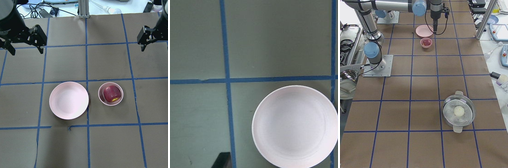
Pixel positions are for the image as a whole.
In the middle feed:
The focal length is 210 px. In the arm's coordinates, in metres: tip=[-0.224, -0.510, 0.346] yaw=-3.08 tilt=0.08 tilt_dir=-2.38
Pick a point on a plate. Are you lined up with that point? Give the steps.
Plate: pixel (295, 128)
Where the gripper would land: (279, 100)
Offset right in the image: about 0.037 m
Offset up in the image: about -0.069 m
Image right, in the arm's axes = (cos(yaw), sin(yaw)) = (cos(-3.08), sin(-3.08)) = (-0.998, -0.062)
Image up, in the arm's axes = (-sin(yaw), cos(yaw)) = (0.062, -0.998)
Move = offset right * image right + offset up * image up = 0.037 * (-0.998, -0.062) + (-0.069) * (0.062, -0.998) = (-0.041, 0.067) m
New position = tip + move = (-0.224, -0.510) + (-0.041, 0.067) = (-0.265, -0.443) m
Length of the move = sqrt((-0.041)^2 + 0.067^2) = 0.079 m
Lined up (within 0.02 m)? 0.079 >= 0.02, so no
